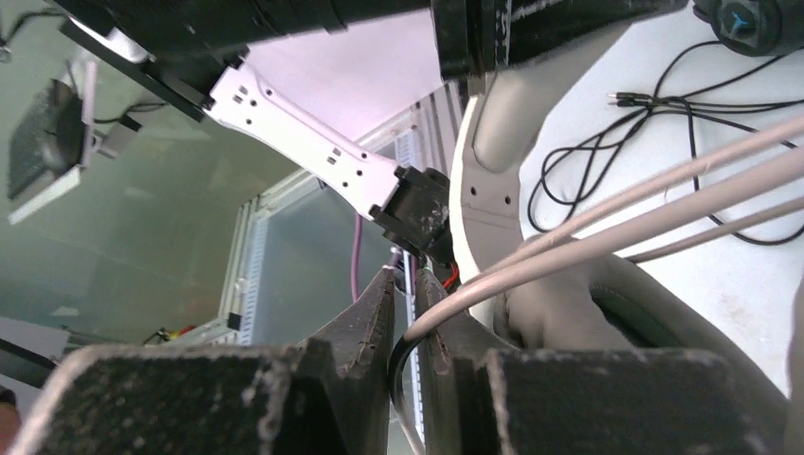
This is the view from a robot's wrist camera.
Still short of the bulky black headphones at (758, 26) after the jaws advance 150 millimetres straight ahead? True or false?
True
Tell me if the bulky black headphones at (758, 26) is further right than the fingers. True or false?
True
How far away from the fingertips is the grey ear cushion at (551, 312) in millimeters? Tell me briefly.
Measured from the fingertips, the grey ear cushion at (551, 312) is 55 millimetres away.
